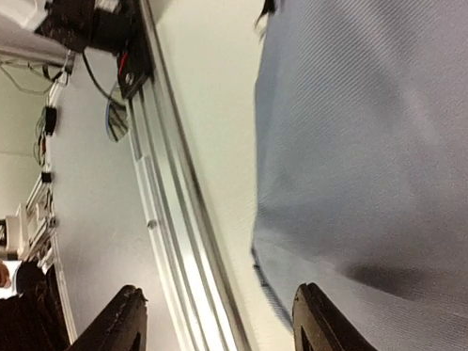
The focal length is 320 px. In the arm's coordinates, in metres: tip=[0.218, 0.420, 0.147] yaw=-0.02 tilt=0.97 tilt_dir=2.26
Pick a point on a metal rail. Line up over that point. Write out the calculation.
Metal rail: pixel (175, 193)
Where the gripper would land: (376, 241)
Offset right in the image ≈ -0.209 m
Offset up in the image ≈ 0.043 m
Image right, in the arm's axes = (cos(yaw), sin(yaw)) = (cos(-0.02), sin(-0.02)) = (1.000, -0.020)
Image up, in the arm's axes = (-sin(yaw), cos(yaw)) = (0.020, 1.000)
Move = offset right · image right + offset up · image up = -0.209 · (1.000, -0.020) + 0.043 · (0.020, 1.000) = (-0.208, 0.047) m
Goal = tip + move = (0.218, 0.420) + (-0.208, 0.047) = (0.010, 0.467) m
Distance to move = √((-0.208)² + 0.047²) = 0.213 m
Lined up before moving (within 0.02 m)? 0.213 ≥ 0.02, so no
